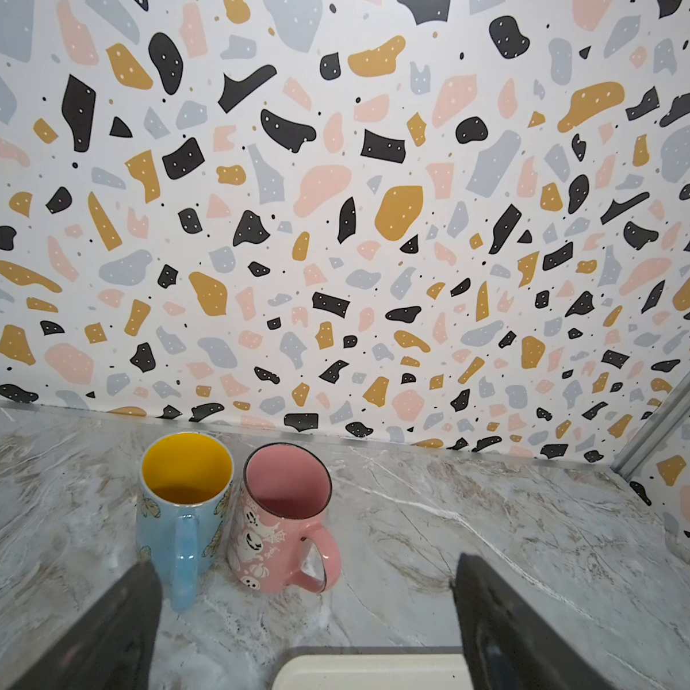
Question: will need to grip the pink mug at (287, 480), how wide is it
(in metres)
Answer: 0.09m

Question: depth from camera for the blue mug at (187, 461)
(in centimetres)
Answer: 39cm

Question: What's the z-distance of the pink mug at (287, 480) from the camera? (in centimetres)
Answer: 41cm

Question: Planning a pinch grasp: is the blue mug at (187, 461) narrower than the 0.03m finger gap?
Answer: No

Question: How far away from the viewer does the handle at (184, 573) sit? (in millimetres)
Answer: 305mm

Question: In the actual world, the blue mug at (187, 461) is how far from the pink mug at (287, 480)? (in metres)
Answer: 0.10m

